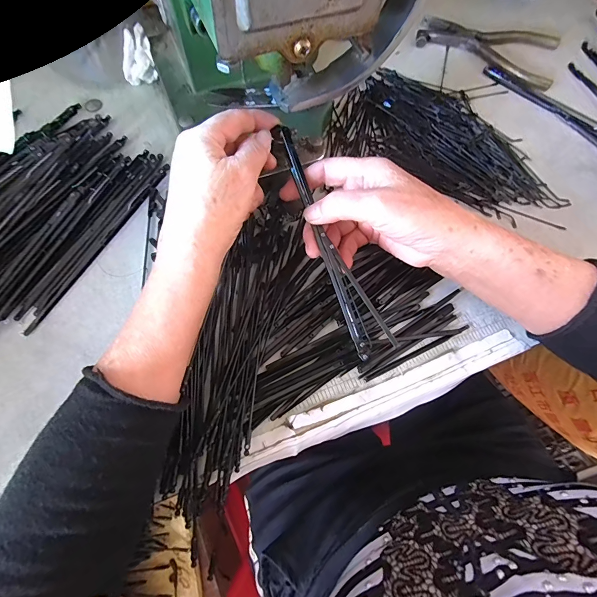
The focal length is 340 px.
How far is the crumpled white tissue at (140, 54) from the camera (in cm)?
35.0
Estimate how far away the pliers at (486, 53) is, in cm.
39.4
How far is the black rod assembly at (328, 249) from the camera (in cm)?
25.7
